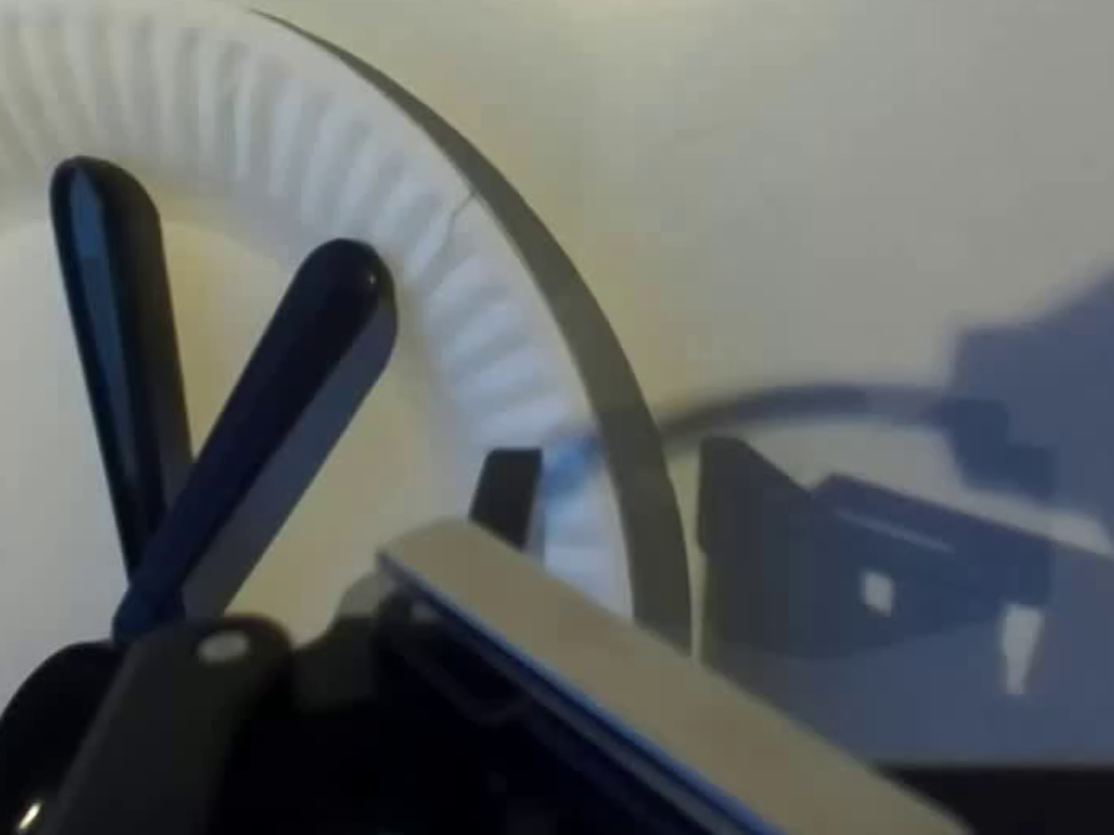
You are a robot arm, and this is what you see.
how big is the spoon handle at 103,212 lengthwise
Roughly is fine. 7 centimeters
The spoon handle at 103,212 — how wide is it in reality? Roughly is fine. 2 centimeters
